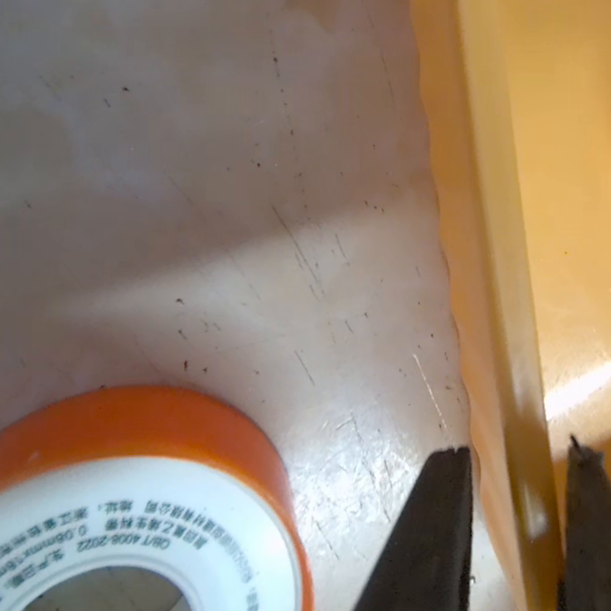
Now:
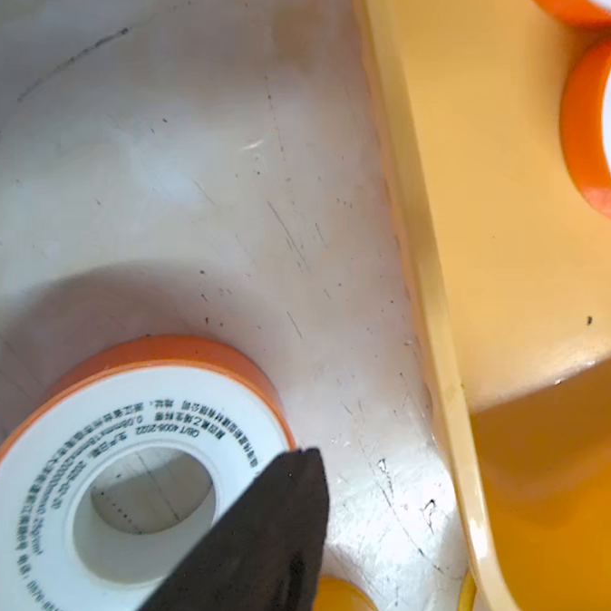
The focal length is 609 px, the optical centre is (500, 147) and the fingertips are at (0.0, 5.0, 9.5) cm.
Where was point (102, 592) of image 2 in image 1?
out of view
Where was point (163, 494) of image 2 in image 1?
[126, 592]
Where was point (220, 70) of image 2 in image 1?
[206, 19]
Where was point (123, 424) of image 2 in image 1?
[58, 539]
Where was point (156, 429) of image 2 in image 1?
[107, 542]
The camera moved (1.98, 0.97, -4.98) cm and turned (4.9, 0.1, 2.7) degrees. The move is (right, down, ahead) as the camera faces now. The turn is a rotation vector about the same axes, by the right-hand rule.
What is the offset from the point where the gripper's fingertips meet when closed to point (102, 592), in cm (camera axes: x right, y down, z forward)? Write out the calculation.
In image 1: out of view, so can't triangulate
Depth by eye ≈ 14.2 cm
Right of the camera ≈ -9.3 cm
Down from the camera ≈ 9.8 cm
Offset = (right, down, depth) - fingertips = (-9.3, 9.8, 14.2) - (0.0, 5.0, 9.5) = (-9.3, 4.8, 4.7) cm
Would the fingertips close on that exact spot? no
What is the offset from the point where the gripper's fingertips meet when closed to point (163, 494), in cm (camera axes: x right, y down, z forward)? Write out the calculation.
In image 1: (126, 592)
Lens distortion: small
Corrected for the turn = (126, 592) rotated by (-4.9, -0.1, -2.7) degrees = (122, 697)
Shift in y = 697 - 494 = 203 px
Pixels from centre = 697 - 147 = 550 px
Depth = (focal length × move down - pixels from centre × move ahead) / shift = (609 × 0.97 - 550 × (-4.98)) / 203 = (590.73 - (-2739)) / 203 = 3329.73 / 203 = 16.4 cm
Right of the camera ≈ -9.1 cm
Down from the camera ≈ 8.8 cm
Offset = (right, down, depth) - fingertips = (-9.1, 8.8, 16.4) - (0.0, 5.0, 9.5) = (-9.1, 3.8, 6.9) cm
Would the fingertips close on that exact spot? no
